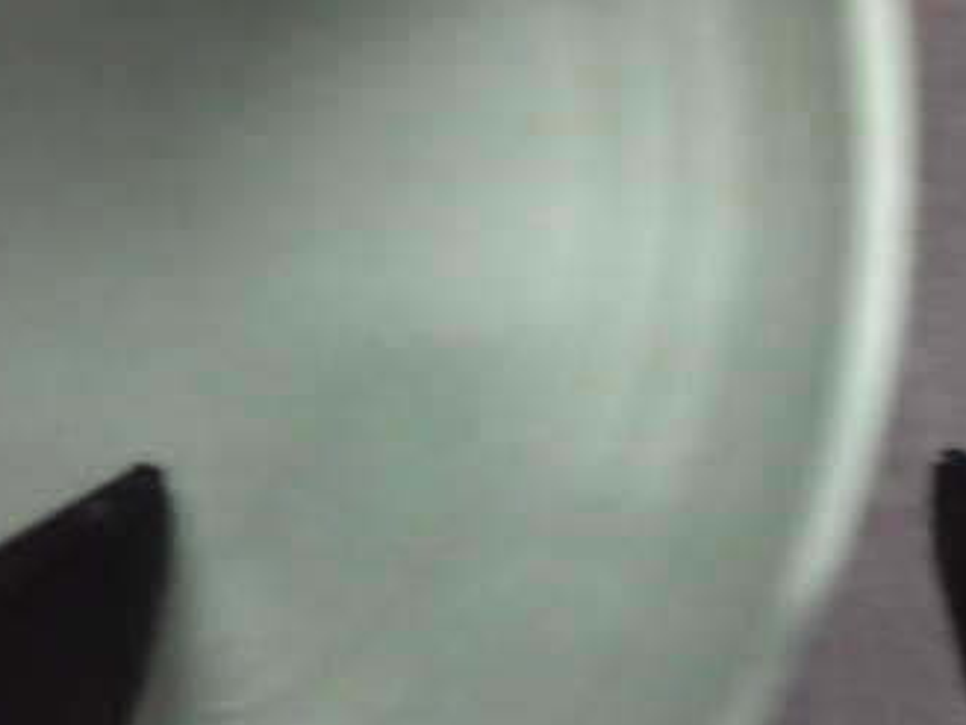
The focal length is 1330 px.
The gripper tips — how far from the green plate near (248, 7) (cm)? Tell me briefly. 6.0 centimetres in a straight line.
